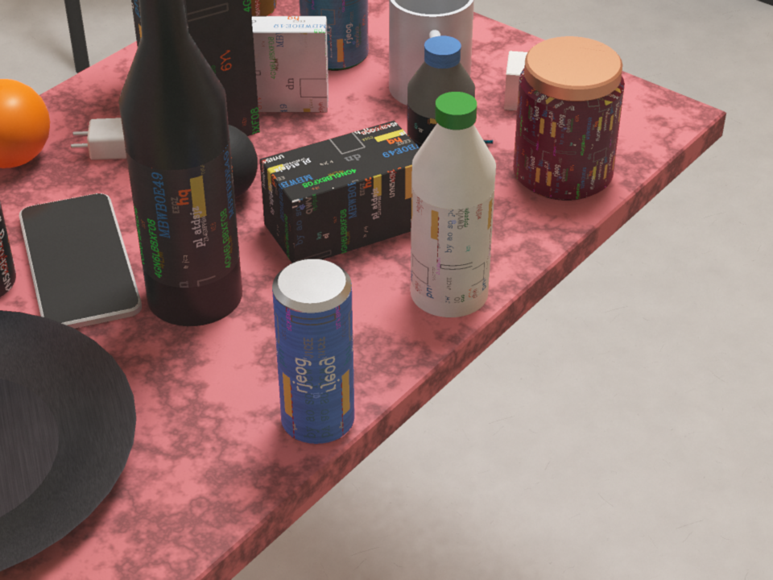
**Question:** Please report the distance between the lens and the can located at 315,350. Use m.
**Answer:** 0.97 m

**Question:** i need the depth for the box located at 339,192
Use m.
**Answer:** 1.15 m

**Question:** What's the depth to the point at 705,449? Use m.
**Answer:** 2.03 m

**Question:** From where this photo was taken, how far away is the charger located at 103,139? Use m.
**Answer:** 1.28 m

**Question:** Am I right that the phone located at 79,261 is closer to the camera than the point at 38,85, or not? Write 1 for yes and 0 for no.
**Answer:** 1

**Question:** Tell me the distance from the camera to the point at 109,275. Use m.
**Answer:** 1.16 m

